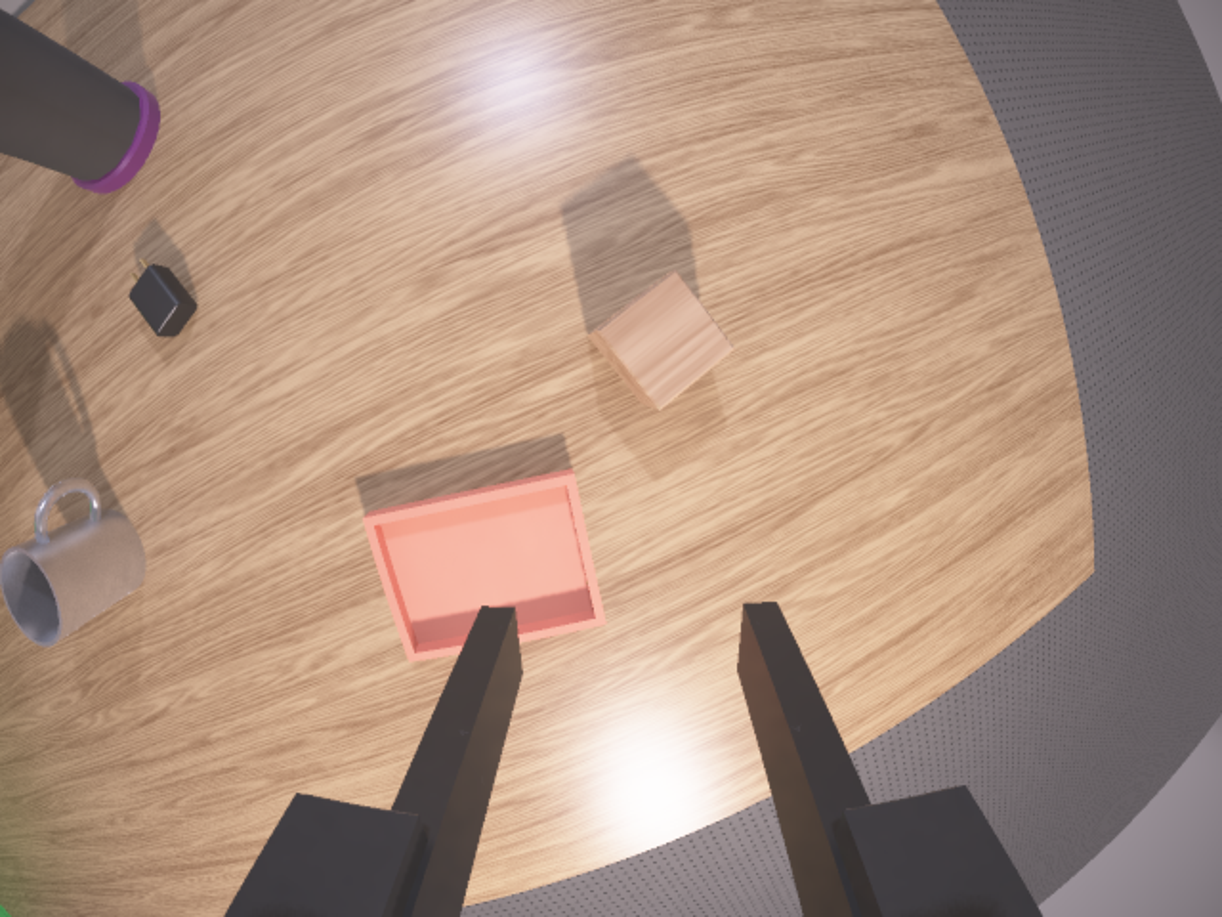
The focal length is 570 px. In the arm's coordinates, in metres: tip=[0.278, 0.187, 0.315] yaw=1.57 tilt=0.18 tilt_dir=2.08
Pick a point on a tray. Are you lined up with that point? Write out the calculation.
Tray: at (487, 562)
Going straight down, the gripper lands at: (565, 456)
Gap right in the picture: about -0.054 m
Gap up in the picture: about -0.068 m
Picture right, in the arm's axes = (cos(yaw), sin(yaw)) = (cos(1.57), sin(1.57)) = (0.001, 1.000)
Picture up, in the arm's axes = (-sin(yaw), cos(yaw)) = (-1.000, 0.001)
Move = gap right * picture right + gap up * picture up = -0.054 * (0.001, 1.000) + (-0.068) * (-1.000, 0.001) = (0.068, -0.054) m
Target = tip + move = (0.278, 0.187) + (0.068, -0.054) = (0.346, 0.133) m
Distance to move = sqrt(0.068^2 + (-0.054)^2) = 0.087 m
Lined up (within 0.02 m)? 0.087 >= 0.02, so no
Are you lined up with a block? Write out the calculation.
Block: at (661, 341)
Going straight down, the gripper lands at: (565, 456)
Gap right in the picture: about 0.051 m
Gap up in the picture: about 0.070 m
Picture right, in the arm's axes = (cos(yaw), sin(yaw)) = (cos(1.57), sin(1.57)) = (0.001, 1.000)
Picture up, in the arm's axes = (-sin(yaw), cos(yaw)) = (-1.000, 0.001)
Move = gap right * picture right + gap up * picture up = 0.051 * (0.001, 1.000) + 0.070 * (-1.000, 0.001) = (-0.070, 0.051) m
Target = tip + move = (0.278, 0.187) + (-0.070, 0.051) = (0.208, 0.238) m
Distance to move = sqrt((-0.070)^2 + 0.051^2) = 0.087 m
Lined up (within 0.02 m)? 0.087 >= 0.02, so no
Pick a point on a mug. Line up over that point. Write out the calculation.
Mug: at (73, 568)
Going straight down, the gripper lands at: (565, 456)
Gap right in the picture: about -0.337 m
Gap up in the picture: about -0.046 m
Picture right, in the arm's axes = (cos(yaw), sin(yaw)) = (cos(1.57), sin(1.57)) = (0.001, 1.000)
Picture up, in the arm's axes = (-sin(yaw), cos(yaw)) = (-1.000, 0.001)
Move = gap right * picture right + gap up * picture up = -0.337 * (0.001, 1.000) + (-0.046) * (-1.000, 0.001) = (0.046, -0.337) m
Target = tip + move = (0.278, 0.187) + (0.046, -0.337) = (0.324, -0.150) m
Distance to move = sqrt(0.046^2 + (-0.337)^2) = 0.340 m
Lined up before the move (within 0.02 m)? 0.340 >= 0.02, so no
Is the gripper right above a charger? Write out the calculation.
Charger: at (161, 300)
Going straight down, the gripper lands at: (565, 456)
Gap right in the picture: about -0.269 m
Gap up in the picture: about 0.120 m
Picture right, in the arm's axes = (cos(yaw), sin(yaw)) = (cos(1.57), sin(1.57)) = (0.001, 1.000)
Picture up, in the arm's axes = (-sin(yaw), cos(yaw)) = (-1.000, 0.001)
Move = gap right * picture right + gap up * picture up = -0.269 * (0.001, 1.000) + 0.120 * (-1.000, 0.001) = (-0.120, -0.269) m
Target = tip + move = (0.278, 0.187) + (-0.120, -0.269) = (0.158, -0.082) m
Distance to move = sqrt((-0.120)^2 + (-0.269)^2) = 0.295 m
Lined up (within 0.02 m)? 0.295 >= 0.02, so no
